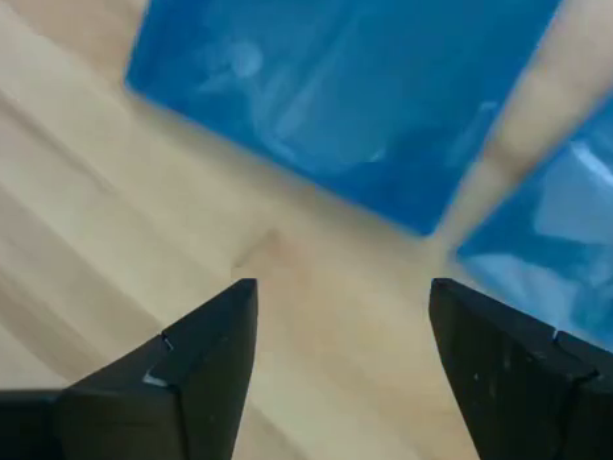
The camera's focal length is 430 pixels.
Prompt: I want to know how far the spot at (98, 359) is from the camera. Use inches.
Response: Maybe 10.3 in.

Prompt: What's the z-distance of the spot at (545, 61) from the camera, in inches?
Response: 7.2 in or so.

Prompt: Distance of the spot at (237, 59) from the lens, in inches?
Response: Estimated at 8.3 in.

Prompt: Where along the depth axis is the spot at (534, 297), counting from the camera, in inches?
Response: 7.8 in or so.

